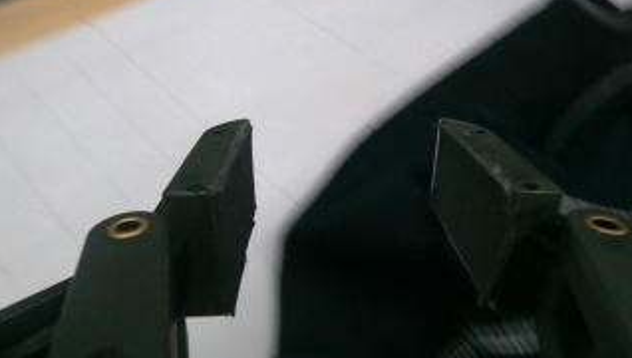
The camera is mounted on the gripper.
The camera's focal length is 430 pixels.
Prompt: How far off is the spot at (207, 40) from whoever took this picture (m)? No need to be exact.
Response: 0.30 meters

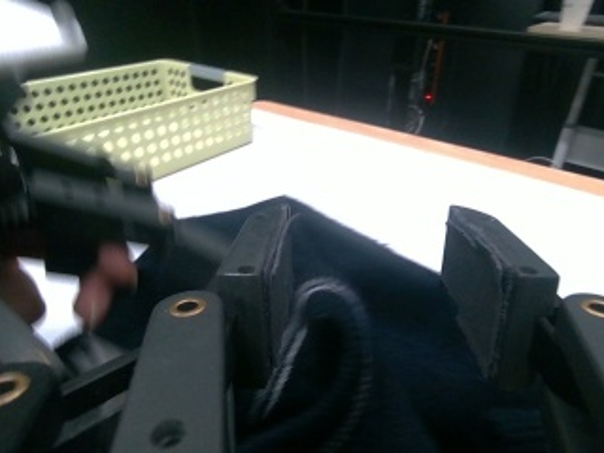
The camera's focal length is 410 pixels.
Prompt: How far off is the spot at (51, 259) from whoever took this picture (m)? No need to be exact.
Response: 0.19 meters

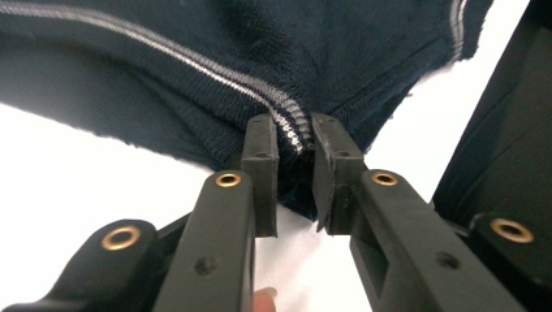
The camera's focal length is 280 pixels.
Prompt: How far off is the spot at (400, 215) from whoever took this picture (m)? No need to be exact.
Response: 0.06 meters

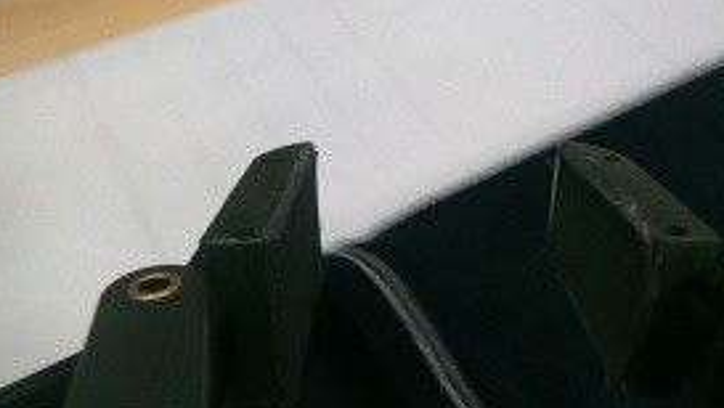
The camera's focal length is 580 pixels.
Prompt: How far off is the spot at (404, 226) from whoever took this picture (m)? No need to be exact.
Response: 0.22 meters

